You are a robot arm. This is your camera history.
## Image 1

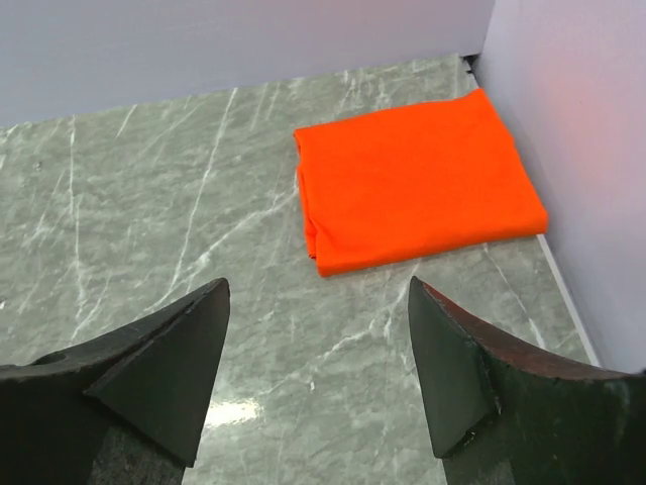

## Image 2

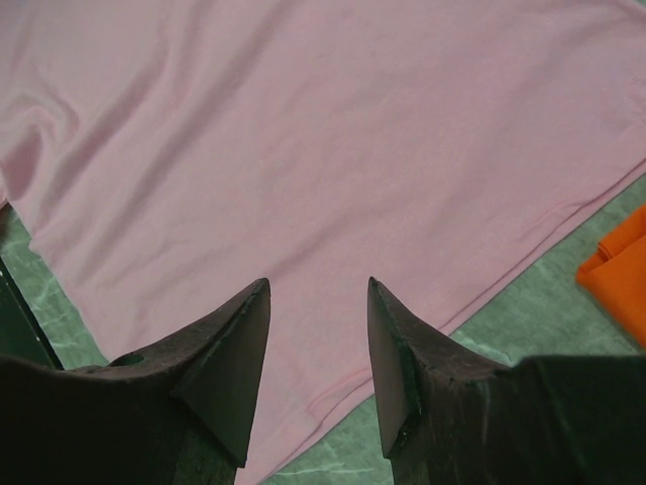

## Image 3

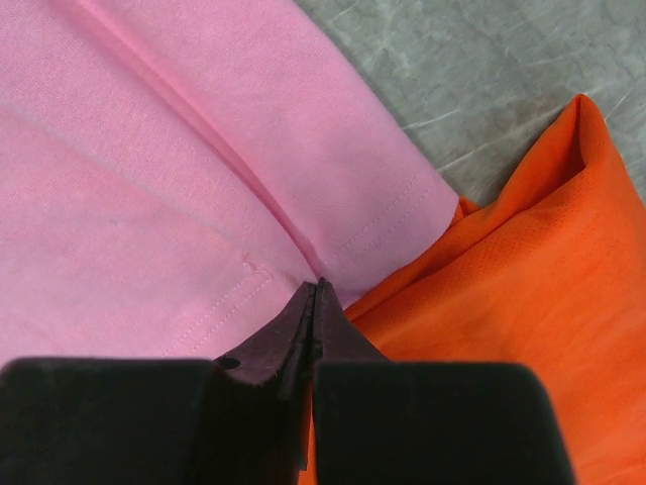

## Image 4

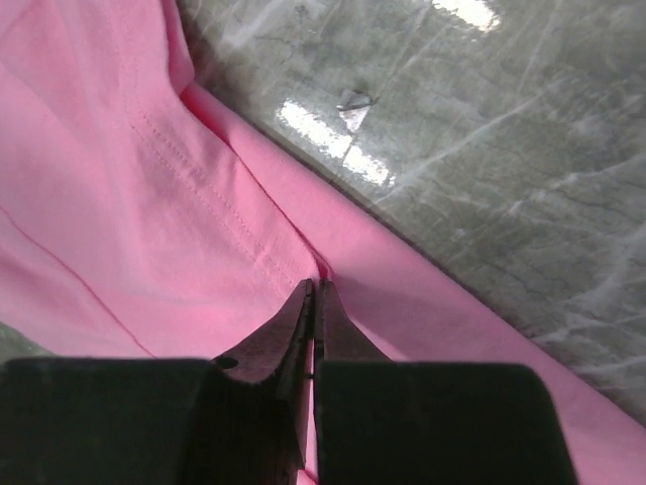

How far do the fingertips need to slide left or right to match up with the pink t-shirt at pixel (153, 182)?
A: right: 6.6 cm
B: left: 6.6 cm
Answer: B
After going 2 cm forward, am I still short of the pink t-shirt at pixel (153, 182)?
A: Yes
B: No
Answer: A
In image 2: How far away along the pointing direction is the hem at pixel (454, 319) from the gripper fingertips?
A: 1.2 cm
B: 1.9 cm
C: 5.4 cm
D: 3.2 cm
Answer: C
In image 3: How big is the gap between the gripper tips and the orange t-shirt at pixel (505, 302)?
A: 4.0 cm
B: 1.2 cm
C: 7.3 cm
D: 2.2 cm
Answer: C
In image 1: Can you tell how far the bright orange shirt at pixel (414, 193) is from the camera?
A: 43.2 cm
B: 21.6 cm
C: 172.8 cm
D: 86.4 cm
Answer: A
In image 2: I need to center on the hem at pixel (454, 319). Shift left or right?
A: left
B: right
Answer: B
